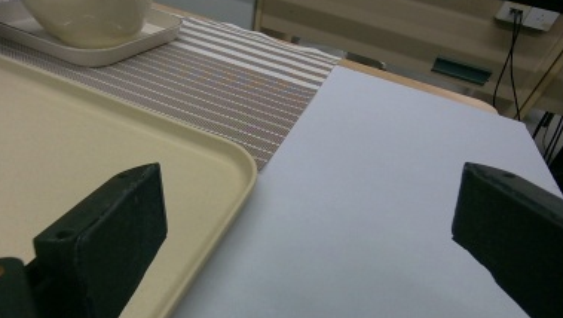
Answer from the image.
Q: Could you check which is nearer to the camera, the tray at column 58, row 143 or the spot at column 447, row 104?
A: tray at column 58, row 143
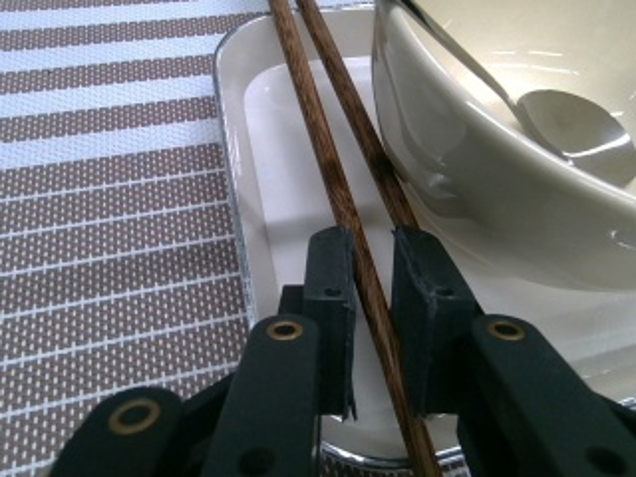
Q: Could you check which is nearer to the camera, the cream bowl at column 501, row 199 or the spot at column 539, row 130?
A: cream bowl at column 501, row 199
